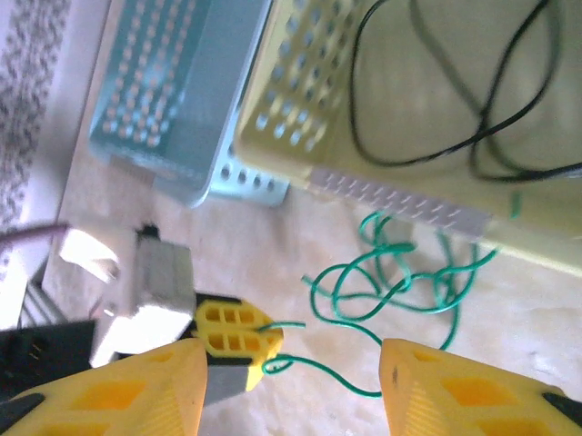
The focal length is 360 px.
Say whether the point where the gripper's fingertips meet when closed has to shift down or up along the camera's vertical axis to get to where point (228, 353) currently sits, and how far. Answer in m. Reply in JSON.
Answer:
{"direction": "down", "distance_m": 0.042}

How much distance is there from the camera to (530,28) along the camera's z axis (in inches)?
7.56

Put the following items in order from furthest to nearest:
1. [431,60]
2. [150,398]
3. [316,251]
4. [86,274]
[86,274]
[316,251]
[431,60]
[150,398]

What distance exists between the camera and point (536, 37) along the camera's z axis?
0.19 metres

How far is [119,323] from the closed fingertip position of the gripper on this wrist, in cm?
9.4

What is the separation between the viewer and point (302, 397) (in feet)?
0.84

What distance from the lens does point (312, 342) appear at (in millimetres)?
258

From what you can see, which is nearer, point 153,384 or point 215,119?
point 153,384

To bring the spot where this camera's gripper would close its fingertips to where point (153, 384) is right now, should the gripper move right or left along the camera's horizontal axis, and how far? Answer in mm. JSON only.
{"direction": "left", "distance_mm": 27}

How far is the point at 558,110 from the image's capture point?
0.591ft

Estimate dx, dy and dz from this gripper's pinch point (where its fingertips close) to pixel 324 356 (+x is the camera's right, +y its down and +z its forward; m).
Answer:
(0.022, 0.059, 0.157)

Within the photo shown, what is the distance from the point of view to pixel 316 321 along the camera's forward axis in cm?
25.8

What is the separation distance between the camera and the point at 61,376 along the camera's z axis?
18.1 cm

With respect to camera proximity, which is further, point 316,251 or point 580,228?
point 316,251

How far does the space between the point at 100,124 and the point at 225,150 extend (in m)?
0.20

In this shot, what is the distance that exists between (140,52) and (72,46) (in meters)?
0.36

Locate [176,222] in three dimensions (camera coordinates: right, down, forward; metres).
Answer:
(-0.121, 0.000, 0.379)

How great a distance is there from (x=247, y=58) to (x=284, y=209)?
0.12m

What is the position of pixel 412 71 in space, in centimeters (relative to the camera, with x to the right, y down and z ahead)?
(7.9, -9.8, 23.2)

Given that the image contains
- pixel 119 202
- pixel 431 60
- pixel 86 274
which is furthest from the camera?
pixel 86 274

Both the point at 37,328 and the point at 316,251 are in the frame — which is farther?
the point at 316,251

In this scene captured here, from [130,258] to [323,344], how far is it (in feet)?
0.50

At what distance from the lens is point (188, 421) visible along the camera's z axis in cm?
7.9

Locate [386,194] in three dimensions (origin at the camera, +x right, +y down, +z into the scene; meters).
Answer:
(0.039, -0.011, 0.147)

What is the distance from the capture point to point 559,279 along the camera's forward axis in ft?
0.57

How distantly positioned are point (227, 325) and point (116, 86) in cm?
26.8

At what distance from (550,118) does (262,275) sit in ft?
0.71
